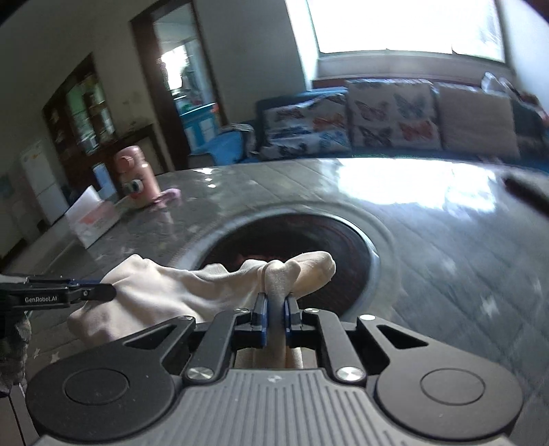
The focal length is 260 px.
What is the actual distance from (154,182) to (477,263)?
2.155 feet

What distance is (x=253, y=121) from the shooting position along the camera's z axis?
6.108ft

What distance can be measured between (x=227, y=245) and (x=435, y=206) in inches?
12.73

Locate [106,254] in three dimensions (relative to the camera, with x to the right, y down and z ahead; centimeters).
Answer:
(-33.5, 3.3, 42.6)

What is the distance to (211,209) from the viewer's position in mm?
474

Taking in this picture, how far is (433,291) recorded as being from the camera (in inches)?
8.82

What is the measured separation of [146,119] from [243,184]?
2629mm

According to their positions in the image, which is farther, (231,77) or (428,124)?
(231,77)

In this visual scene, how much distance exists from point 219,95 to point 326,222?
2156 mm

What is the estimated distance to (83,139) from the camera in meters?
3.454

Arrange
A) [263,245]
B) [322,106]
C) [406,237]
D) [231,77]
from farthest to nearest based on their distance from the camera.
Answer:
[231,77] → [322,106] → [263,245] → [406,237]

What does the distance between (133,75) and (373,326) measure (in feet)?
10.427

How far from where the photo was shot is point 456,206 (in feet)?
1.063

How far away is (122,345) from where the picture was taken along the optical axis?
6.2 cm

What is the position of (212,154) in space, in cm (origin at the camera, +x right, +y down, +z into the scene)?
(-37.4, -49.8, 142.7)

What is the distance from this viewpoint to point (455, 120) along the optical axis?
123.8cm

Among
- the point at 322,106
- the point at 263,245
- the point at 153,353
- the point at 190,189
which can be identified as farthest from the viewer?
the point at 322,106

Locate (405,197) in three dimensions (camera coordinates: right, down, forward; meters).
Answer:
(0.210, -0.066, 0.371)

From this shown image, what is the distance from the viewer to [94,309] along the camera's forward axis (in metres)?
0.214

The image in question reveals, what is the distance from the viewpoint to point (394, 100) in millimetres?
1359

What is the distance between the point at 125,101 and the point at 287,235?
3.138m

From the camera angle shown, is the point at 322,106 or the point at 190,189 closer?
the point at 190,189

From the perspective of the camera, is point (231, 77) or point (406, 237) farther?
point (231, 77)
